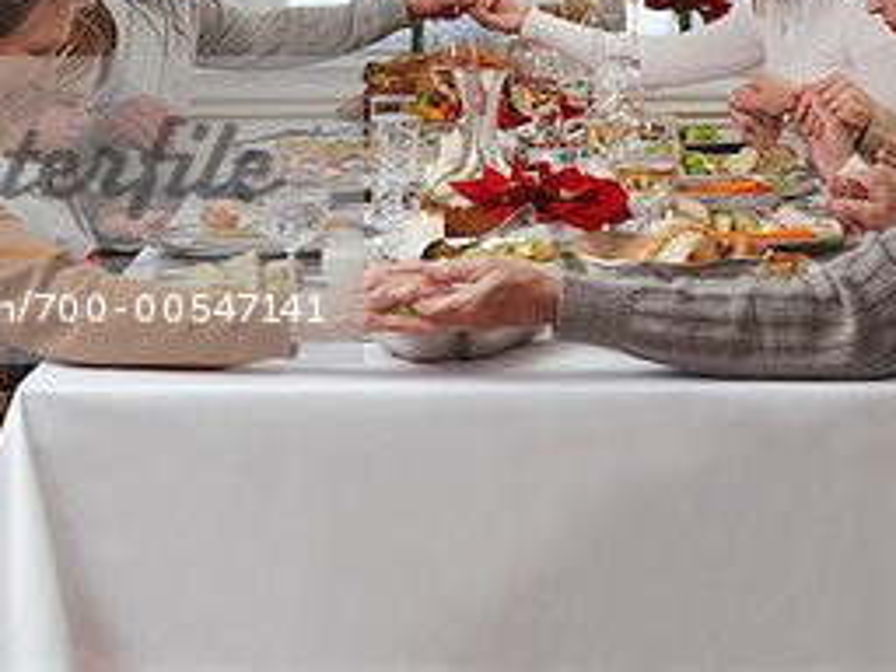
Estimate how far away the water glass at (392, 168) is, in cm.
302.1
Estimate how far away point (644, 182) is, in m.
3.119
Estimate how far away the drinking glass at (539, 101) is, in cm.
405.5
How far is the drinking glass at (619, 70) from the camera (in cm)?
373.6
